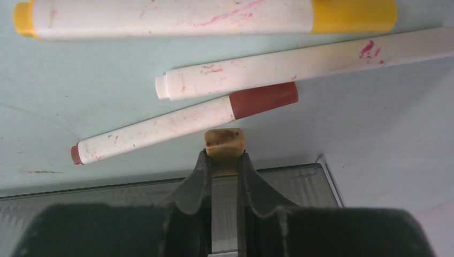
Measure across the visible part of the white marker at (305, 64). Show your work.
Real size ≈ 1.2 cm
Edge pixels: (303, 48), (308, 78)
Size in the image = √((308 - 303)² + (78 - 48)²) = 30 px
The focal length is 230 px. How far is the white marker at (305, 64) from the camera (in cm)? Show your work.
Depth = focal length · real size / size in the image = 230 · 1.2 / 30 = 9.2 cm
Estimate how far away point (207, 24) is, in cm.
7.3
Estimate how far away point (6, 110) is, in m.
0.106
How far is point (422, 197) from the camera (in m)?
0.279
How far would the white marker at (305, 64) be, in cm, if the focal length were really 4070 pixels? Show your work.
Depth = focal length · real size / size in the image = 4070 · 1.2 / 30 = 162.8 cm
